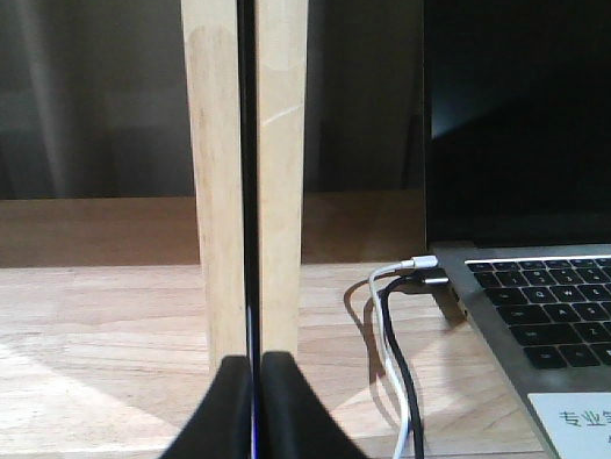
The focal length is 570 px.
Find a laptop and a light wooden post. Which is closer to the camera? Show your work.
Laptop: pixel (533, 76), depth ≈ 42.7 cm
Light wooden post: pixel (208, 15), depth ≈ 19.3 cm
Compare the depths: 19.3 < 42.7
Answer: light wooden post
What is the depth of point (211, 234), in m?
0.233
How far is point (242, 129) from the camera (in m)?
0.219
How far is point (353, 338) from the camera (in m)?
0.365
